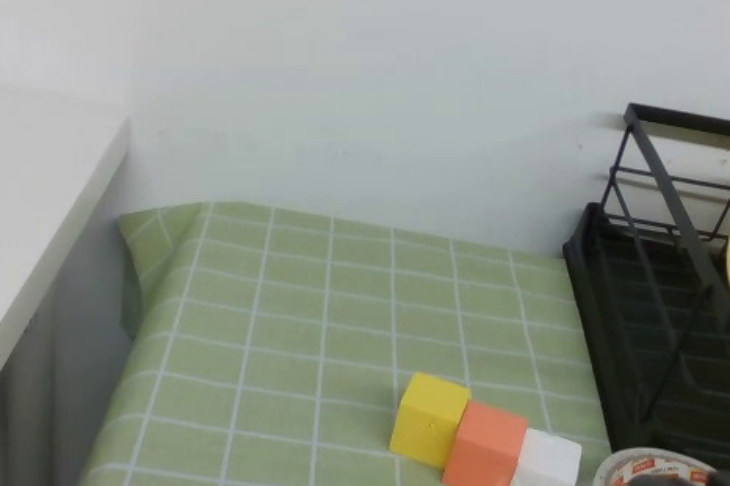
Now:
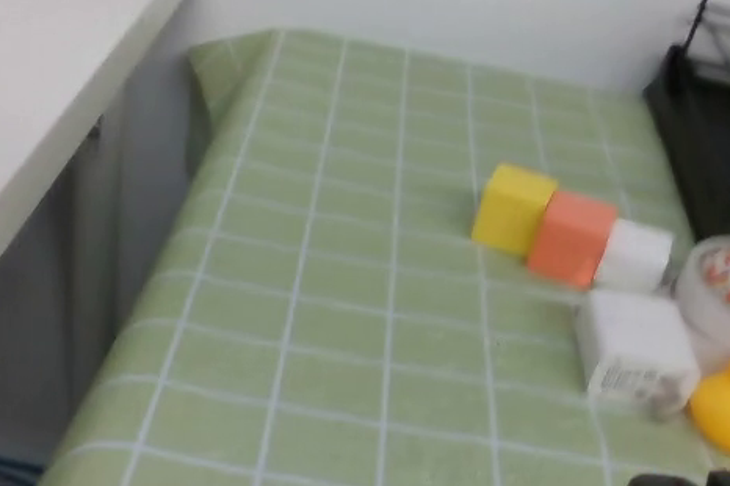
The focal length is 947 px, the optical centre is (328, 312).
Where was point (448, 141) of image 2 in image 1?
[370, 328]
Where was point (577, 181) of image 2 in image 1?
[495, 365]
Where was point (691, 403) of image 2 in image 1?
out of view
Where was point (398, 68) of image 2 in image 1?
[324, 241]
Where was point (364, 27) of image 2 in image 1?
[290, 196]
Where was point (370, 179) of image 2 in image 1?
[291, 383]
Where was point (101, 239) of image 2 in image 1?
[38, 395]
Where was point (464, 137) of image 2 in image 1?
[386, 320]
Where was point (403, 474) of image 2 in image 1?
out of view
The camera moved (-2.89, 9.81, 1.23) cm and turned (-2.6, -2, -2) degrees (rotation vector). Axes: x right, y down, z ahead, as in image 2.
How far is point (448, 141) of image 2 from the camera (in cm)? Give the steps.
Match in image 1: (370, 328)
Lens distortion: small
With the camera's turn undone = (370, 328) rotated by (2.6, 2, 2) degrees = (403, 287)
Disparity in y = 287 - 141 = 146 px
Pixels from centre = 287 - 312 = -25 px
Depth = (focal length * move down - pixels from centre * move ahead) / disparity = (947 * 9.81 - (-25) * 1.23) / 146 = (9290.07 - (-30.75)) / 146 = 9320.82 / 146 = 63.8 cm
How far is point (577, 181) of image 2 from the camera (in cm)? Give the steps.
Match in image 1: (495, 365)
Lens distortion: small
With the camera's turn undone = (495, 365) rotated by (2.6, 2, 2) degrees = (528, 329)
Disparity in y = 329 - 181 = 148 px
Pixels from centre = 329 - 312 = 17 px
Depth = (focal length * move down - pixels from centre * move ahead) / disparity = (947 * 9.81 - 17 * 1.23) / 148 = (9290.07 - 20.91) / 148 = 9269.16 / 148 = 62.6 cm
